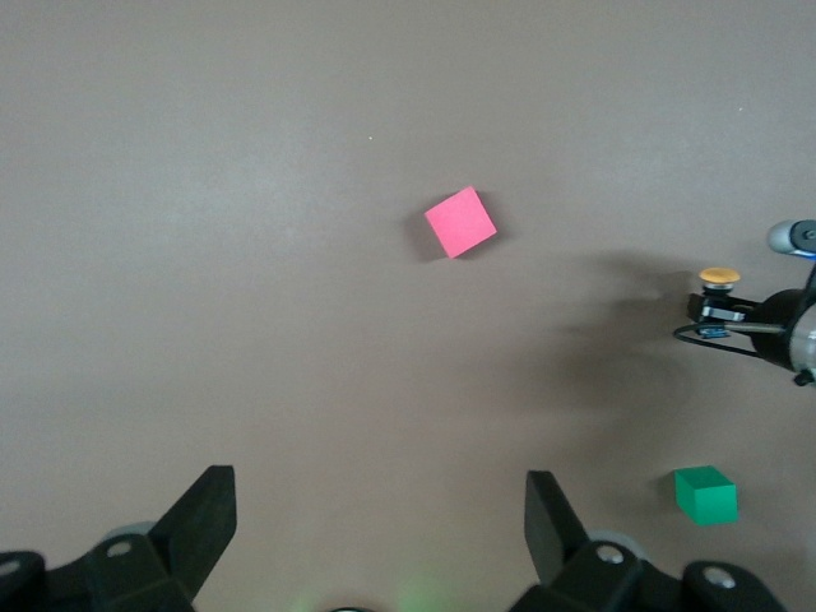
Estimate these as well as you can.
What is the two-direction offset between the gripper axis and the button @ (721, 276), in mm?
In the gripper's own frame, pointing the fingers straight at the button @ (721, 276) calls for a shift of 305 mm to the right and 69 mm up.
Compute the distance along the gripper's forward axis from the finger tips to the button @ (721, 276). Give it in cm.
Only counting the approach direction, the button @ (721, 276) is forward of the fingertip plane by 31.3 cm.
